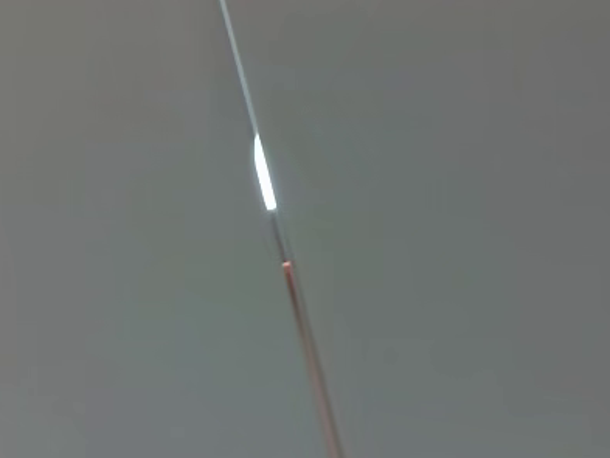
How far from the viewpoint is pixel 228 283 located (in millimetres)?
492

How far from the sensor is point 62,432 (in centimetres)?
46.5

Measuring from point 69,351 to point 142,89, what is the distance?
0.496 feet

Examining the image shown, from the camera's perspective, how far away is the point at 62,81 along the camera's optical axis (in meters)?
0.527

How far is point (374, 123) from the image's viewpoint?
1.715 feet

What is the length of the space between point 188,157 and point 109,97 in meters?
0.056

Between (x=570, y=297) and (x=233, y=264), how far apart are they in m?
0.175

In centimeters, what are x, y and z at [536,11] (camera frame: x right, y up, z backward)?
(13.2, 12.4, -54.8)

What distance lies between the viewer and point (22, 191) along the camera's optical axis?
0.512 metres

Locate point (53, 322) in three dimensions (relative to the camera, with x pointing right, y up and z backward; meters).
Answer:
(-0.131, -0.048, -0.486)

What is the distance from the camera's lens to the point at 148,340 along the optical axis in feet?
1.580

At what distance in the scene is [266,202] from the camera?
50.7 cm

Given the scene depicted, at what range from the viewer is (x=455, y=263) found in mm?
492

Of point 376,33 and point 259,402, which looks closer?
point 259,402

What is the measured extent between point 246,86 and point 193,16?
0.050 meters

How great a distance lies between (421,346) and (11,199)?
234 millimetres

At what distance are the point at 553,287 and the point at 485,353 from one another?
5.1cm

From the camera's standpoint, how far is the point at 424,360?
1.553 feet

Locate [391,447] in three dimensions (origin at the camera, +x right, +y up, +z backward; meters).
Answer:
(0.043, -0.107, -0.458)
